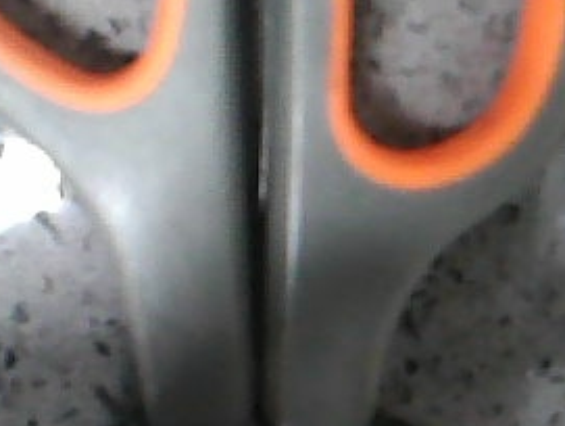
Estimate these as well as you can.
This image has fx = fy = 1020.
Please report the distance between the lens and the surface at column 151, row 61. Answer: 0.108m
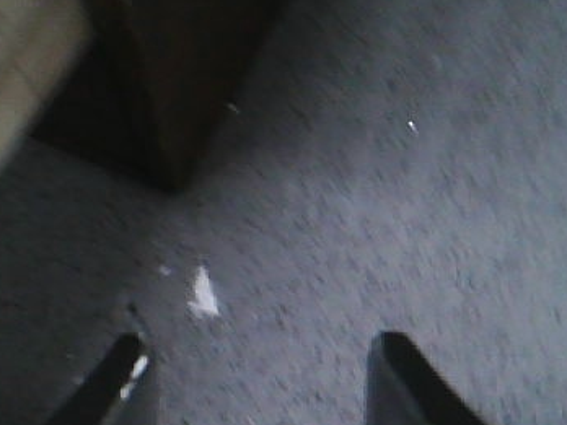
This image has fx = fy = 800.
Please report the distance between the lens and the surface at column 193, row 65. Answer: 0.279m
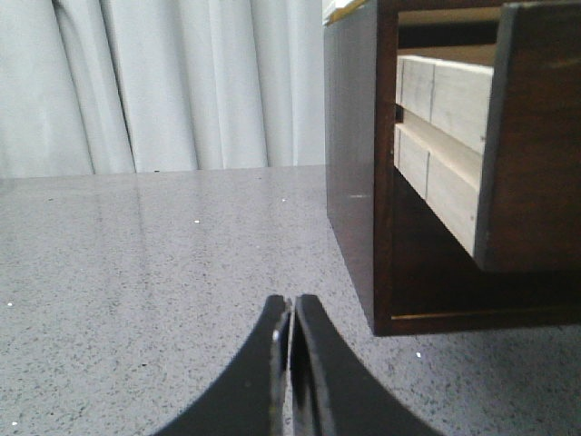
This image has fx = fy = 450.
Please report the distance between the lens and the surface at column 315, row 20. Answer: 0.709m
